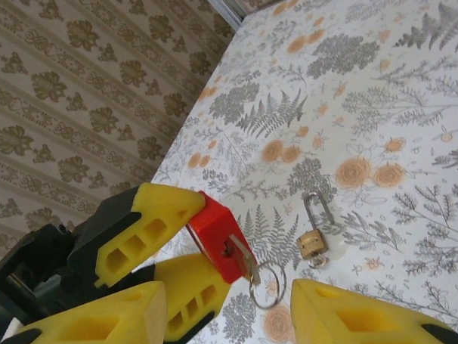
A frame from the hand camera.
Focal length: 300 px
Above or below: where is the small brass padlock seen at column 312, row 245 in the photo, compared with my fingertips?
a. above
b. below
a. above
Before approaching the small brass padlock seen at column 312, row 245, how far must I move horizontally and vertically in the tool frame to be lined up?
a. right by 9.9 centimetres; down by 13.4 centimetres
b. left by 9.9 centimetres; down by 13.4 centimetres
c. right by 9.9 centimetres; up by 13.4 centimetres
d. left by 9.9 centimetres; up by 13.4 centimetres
a. right by 9.9 centimetres; down by 13.4 centimetres
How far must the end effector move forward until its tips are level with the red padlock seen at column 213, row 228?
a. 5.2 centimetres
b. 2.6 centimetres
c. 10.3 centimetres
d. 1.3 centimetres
a. 5.2 centimetres
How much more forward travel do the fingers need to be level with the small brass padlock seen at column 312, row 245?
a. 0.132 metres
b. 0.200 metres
b. 0.200 metres
